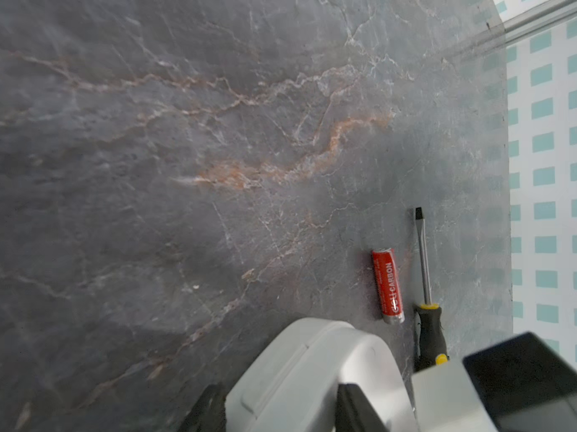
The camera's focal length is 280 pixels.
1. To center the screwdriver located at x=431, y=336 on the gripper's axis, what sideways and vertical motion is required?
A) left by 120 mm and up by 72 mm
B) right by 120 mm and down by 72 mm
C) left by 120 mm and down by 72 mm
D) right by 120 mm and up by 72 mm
B) right by 120 mm and down by 72 mm
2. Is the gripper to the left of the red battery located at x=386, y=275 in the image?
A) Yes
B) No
A) Yes
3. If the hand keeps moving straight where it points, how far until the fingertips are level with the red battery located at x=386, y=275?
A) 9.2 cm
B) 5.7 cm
A) 9.2 cm
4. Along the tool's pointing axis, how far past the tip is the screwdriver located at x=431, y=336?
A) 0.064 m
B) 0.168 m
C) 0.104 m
C) 0.104 m
